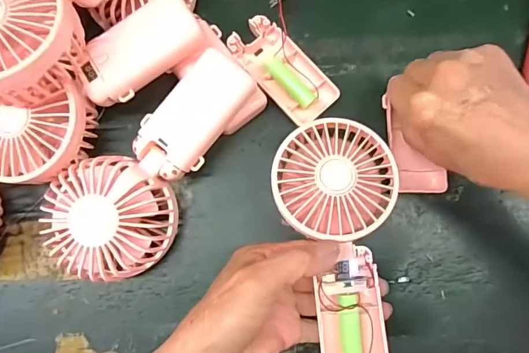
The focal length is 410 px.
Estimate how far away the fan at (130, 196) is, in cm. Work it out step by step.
Edges: (55, 261), (256, 87)
Actual size ≈ 19.6 cm
Apparent size = √((256 − 55)² + (261 − 87)²) = 266 px
Depth = focal length × actual size / apparent size = 410 × 19.6 / 266 = 30.2 cm
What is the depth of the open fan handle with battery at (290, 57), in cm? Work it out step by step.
Edges: (233, 32), (316, 118)
Actual size ≈ 9.9 cm
Apparent size = √((316 − 233)² + (118 − 32)²) = 120 px
Depth = focal length × actual size / apparent size = 410 × 9.9 / 120 = 33.8 cm
